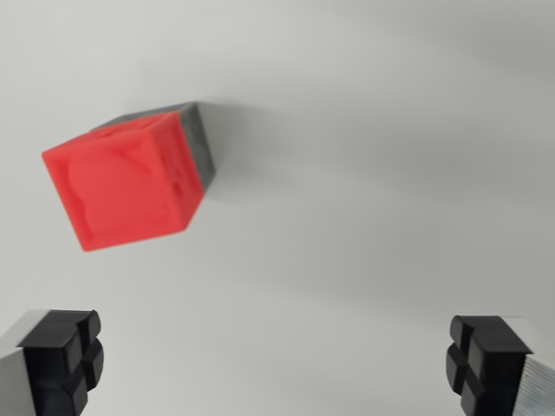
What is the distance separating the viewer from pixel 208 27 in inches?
11.39

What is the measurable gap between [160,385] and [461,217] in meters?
0.292

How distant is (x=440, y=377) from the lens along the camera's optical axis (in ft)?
1.248

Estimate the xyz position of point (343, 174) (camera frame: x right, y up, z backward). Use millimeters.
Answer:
(44, 25, -321)

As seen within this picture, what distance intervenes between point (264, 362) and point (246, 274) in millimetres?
87

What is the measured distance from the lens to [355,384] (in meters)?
0.386

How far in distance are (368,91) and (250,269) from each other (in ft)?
0.533

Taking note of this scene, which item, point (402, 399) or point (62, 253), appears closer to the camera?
point (62, 253)

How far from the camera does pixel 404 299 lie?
0.355 meters

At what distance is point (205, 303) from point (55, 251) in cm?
12.4

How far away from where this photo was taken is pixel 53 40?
296mm

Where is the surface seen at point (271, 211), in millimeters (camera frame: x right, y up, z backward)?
(-9, -2, -333)

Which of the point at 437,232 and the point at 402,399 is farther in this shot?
the point at 402,399

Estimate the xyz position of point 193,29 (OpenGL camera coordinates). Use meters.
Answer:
(-0.059, 0.119, -0.290)

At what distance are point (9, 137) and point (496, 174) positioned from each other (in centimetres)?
35.2

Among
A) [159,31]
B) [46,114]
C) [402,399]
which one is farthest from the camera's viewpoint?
[402,399]

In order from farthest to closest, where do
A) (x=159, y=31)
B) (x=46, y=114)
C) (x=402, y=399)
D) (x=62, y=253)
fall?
(x=402, y=399)
(x=62, y=253)
(x=46, y=114)
(x=159, y=31)

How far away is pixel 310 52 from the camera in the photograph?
293 mm

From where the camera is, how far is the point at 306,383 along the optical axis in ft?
1.270

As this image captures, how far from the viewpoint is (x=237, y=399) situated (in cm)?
39.5

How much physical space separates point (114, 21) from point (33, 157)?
0.383ft

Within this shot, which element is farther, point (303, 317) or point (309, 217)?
point (303, 317)

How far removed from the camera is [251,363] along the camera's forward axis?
0.382 metres
